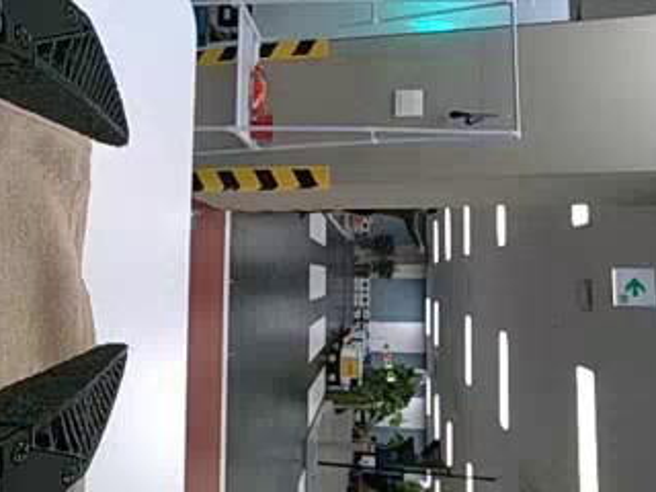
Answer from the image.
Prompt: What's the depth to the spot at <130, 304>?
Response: 16.2 in.

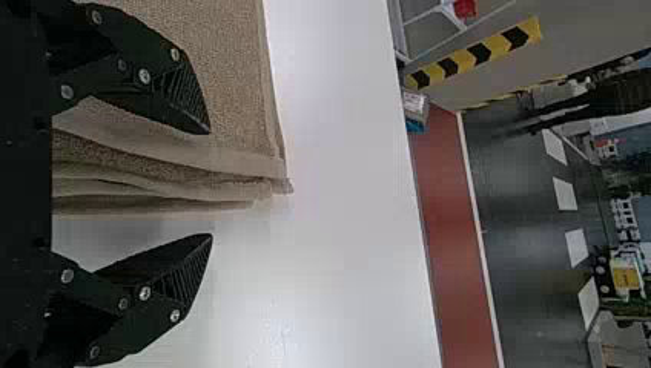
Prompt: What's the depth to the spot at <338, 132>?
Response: 13.4 in.

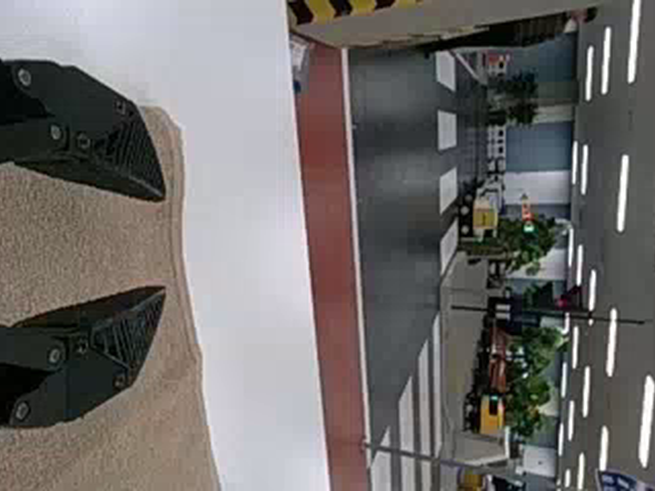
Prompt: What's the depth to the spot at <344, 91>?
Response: 117.7 in.

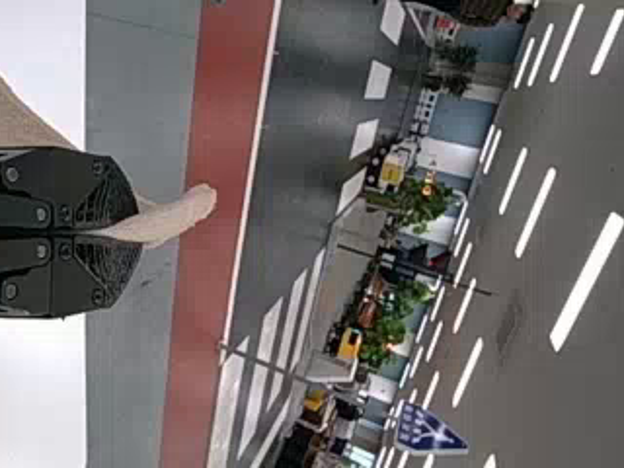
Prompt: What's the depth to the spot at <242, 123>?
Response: 111.7 in.

